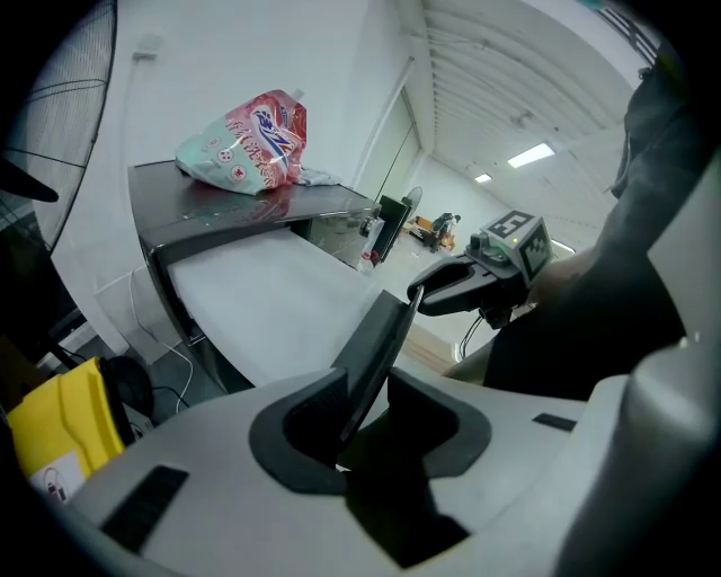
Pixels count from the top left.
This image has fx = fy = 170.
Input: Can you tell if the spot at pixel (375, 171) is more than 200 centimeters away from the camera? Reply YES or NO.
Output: YES
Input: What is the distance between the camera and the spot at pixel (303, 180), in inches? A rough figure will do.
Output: Approximately 15 inches
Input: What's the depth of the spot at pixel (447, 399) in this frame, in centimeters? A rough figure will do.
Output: Approximately 6 centimeters
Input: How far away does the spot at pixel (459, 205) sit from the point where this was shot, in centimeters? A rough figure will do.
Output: Approximately 403 centimeters
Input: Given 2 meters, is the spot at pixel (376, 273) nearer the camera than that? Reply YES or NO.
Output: NO
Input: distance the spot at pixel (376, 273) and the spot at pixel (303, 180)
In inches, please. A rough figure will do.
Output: Approximately 88 inches
